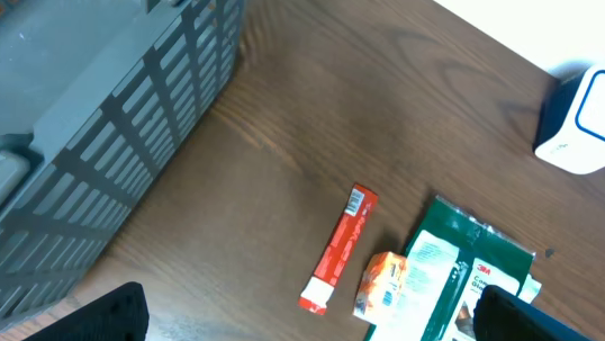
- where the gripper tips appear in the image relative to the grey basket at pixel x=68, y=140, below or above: Below.
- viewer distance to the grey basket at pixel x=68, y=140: 19 cm.
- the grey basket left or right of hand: Left.
